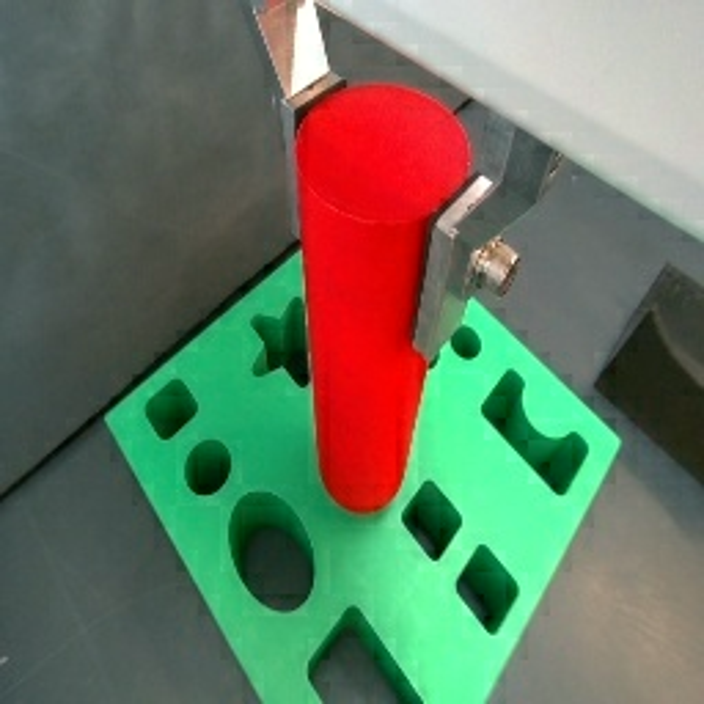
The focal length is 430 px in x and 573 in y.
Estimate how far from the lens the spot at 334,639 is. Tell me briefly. Estimated at 9.5 in.
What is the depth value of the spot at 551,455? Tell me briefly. Depth: 11.3 in.
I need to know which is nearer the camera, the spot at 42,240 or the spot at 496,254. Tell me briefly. The spot at 496,254.
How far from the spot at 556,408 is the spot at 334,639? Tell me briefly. 6.9 in
